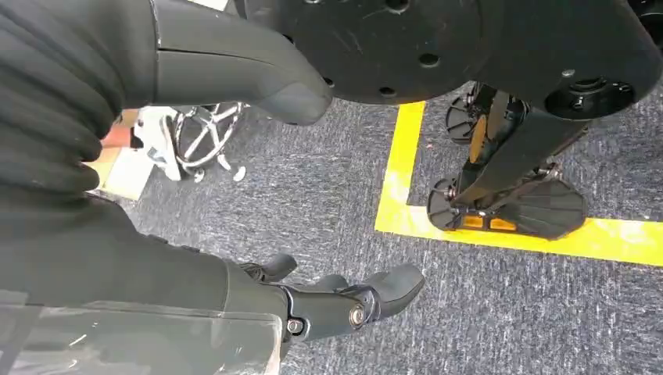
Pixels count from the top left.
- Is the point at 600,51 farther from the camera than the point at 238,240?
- nope
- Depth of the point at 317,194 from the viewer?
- 736 mm
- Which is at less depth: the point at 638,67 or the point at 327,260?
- the point at 638,67
